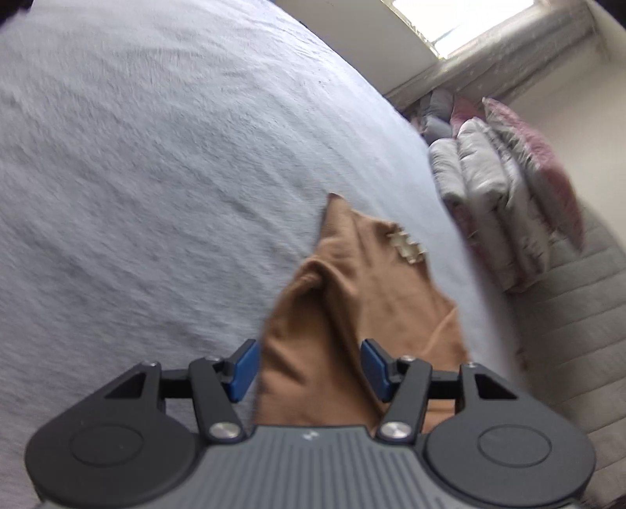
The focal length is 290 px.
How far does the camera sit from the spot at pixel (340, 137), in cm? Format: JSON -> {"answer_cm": 46.6}
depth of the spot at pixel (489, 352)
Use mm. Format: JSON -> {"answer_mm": 549}
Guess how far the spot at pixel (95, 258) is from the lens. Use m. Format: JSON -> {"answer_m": 0.128}
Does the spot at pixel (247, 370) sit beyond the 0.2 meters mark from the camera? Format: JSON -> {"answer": false}
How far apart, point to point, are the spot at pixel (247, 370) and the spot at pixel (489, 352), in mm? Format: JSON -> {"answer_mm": 621}
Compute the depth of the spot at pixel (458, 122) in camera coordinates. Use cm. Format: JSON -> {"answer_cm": 157.3}
